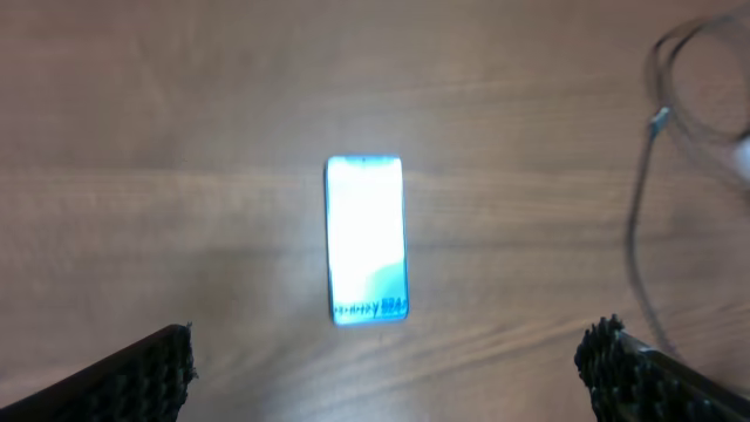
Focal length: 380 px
Estimate how far from the lens the phone is.
A) 67.4 centimeters B) 37.9 centimeters
Answer: B
Which way, and how far, should the hand shift sideways to be centered on the phone?
Answer: 1.0 centimeters left
